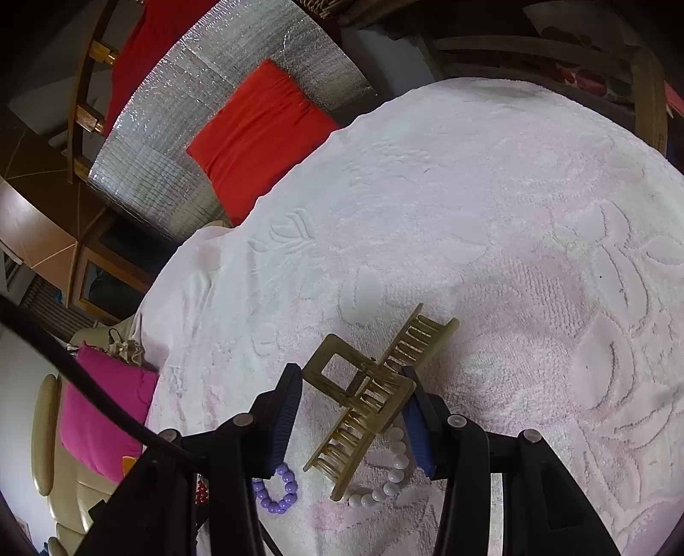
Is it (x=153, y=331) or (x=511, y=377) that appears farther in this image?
(x=153, y=331)

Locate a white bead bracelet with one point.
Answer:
(398, 462)

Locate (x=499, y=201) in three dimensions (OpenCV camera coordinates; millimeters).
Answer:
(125, -82, 178)

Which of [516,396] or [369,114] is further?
[369,114]

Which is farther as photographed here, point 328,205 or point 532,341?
point 328,205

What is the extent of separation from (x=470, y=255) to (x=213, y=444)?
7.51 inches

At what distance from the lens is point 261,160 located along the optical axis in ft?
1.968

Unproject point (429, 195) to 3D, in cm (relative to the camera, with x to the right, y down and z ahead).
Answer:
(7.9, -10.1, 22.7)

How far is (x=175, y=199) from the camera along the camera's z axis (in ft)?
2.645

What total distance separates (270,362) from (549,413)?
23.7cm

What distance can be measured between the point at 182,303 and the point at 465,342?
1.945 feet

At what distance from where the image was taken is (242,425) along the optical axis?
0.075 metres

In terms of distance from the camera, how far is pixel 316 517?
14.6 cm

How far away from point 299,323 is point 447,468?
0.660 feet

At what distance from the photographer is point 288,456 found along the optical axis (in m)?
0.187

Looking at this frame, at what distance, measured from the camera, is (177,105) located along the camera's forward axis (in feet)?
1.778

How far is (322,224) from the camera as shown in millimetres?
310

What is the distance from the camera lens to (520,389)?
12.0 centimetres
